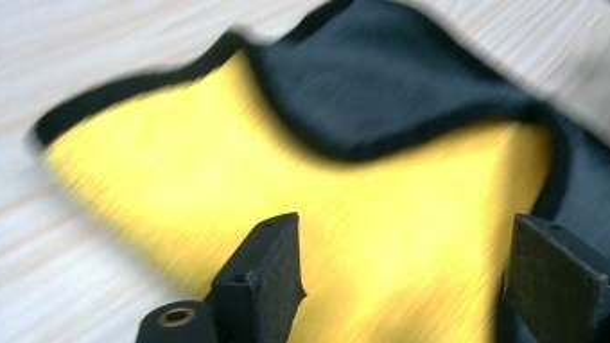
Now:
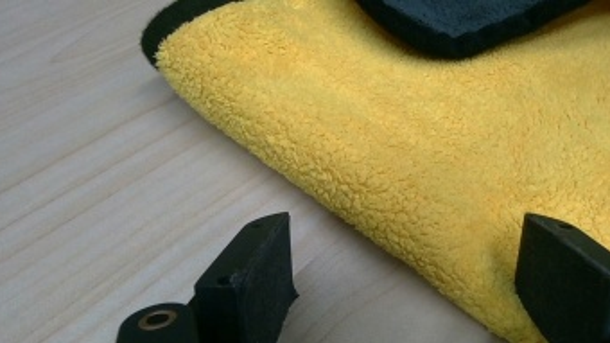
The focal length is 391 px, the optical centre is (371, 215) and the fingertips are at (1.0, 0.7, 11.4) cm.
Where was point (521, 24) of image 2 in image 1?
[407, 140]
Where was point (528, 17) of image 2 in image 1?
[414, 134]
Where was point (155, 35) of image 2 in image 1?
[49, 129]
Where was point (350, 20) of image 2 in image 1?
[255, 118]
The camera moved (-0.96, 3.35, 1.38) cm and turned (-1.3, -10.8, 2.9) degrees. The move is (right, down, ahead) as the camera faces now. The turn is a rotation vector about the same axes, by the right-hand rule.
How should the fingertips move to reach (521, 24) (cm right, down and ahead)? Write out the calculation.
Match in image 1: (407, 140)
Lens distortion: small
With the camera's turn undone = (407, 140) rotated by (1.3, 10.8, -2.9) degrees = (480, 124)
Parallax in y = 124 − 24 = 100 px
Pixels from centre = 124 − 215 = -91 px
Depth = (focal length × move down − pixels from centre × move ahead) ÷ parallax = (391 × 3.35 − (-91) × 1.38) ÷ 100 = (1309.85 − (-125.58)) ÷ 100 = 1435.43 ÷ 100 = 14.4 cm
Right of the camera = (x − centre x) × depth ÷ focal length = (521 − 371) × 14.4 ÷ 391 = 5.5 cm
Down from the camera = (y − centre y) × depth ÷ focal length = (24 − 215) × 14.4 ÷ 391 = -7.0 cm
From the fingertips = (right, down, depth) − fingertips = (5.5, -7.0, 14.4) − (1.0, 0.7, 11.4) = (4.5, -7.7, 3.0) cm
Between the fingers? no
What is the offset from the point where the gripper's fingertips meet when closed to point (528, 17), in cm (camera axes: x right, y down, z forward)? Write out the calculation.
Match in image 1: (414, 134)
Lens distortion: small
With the camera's turn undone = (414, 134) rotated by (1.3, 10.8, -2.9) degrees = (487, 117)
Parallax in y = 117 − 17 = 100 px
Pixels from centre = 117 − 215 = -98 px
Depth = (focal length × move down − pixels from centre × move ahead) ÷ parallax = (391 × 3.35 − (-98) × 1.38) ÷ 100 = (1309.85 − (-135.24)) ÷ 100 = 1445.09 ÷ 100 = 14.5 cm
Right of the camera = (x − centre x) × depth ÷ focal length = (528 − 371) × 14.5 ÷ 391 = 5.8 cm
Down from the camera = (y − centre y) × depth ÷ focal length = (17 − 215) × 14.5 ÷ 391 = -7.3 cm
From the fingertips = (right, down, depth) − fingertips = (5.8, -7.3, 14.5) − (1.0, 0.7, 11.4) = (4.8, -8.0, 3.1) cm
Between the fingers? no
